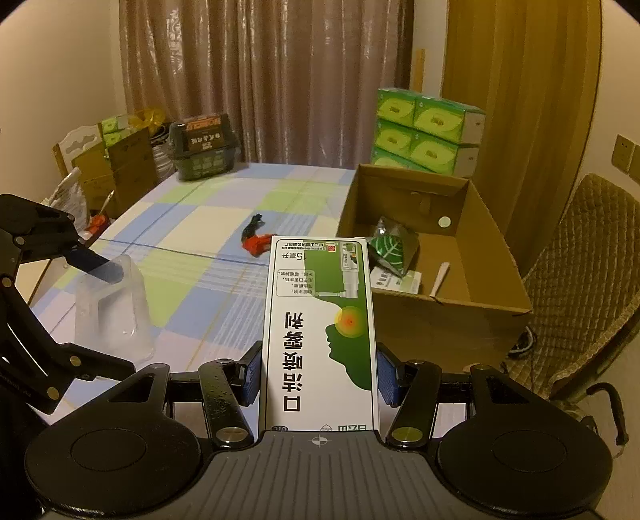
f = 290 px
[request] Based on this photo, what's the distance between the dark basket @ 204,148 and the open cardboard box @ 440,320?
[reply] Approx. 72.7 cm.
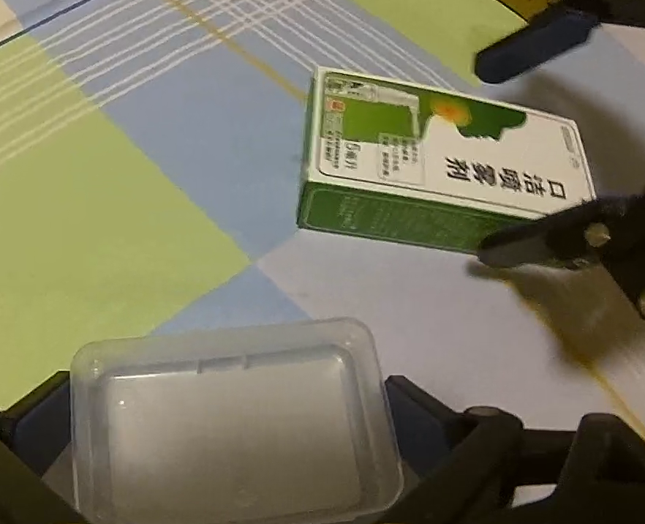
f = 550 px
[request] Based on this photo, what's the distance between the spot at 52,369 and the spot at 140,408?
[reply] Approx. 4.4 cm.
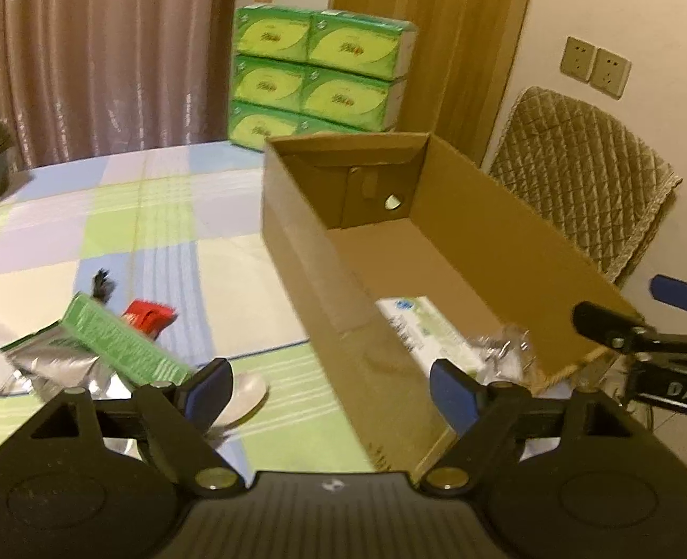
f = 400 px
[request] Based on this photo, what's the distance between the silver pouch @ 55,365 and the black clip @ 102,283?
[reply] Approx. 12.8 cm.
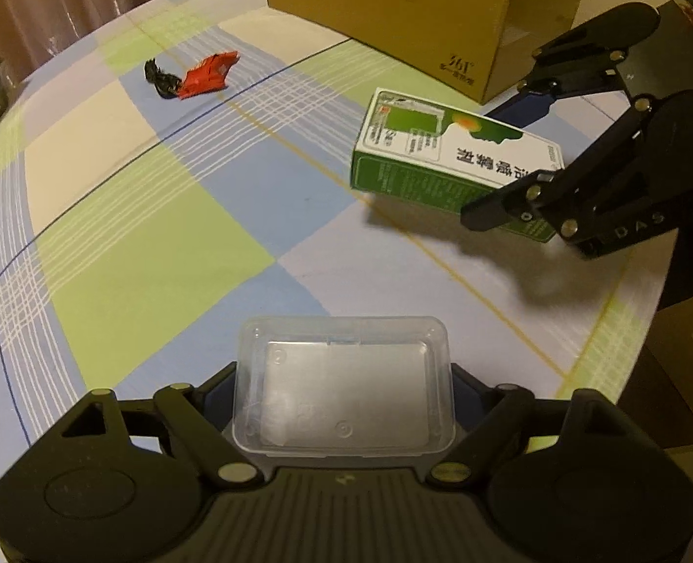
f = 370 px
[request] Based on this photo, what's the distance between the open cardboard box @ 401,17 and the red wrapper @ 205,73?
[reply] Approx. 19.1 cm.
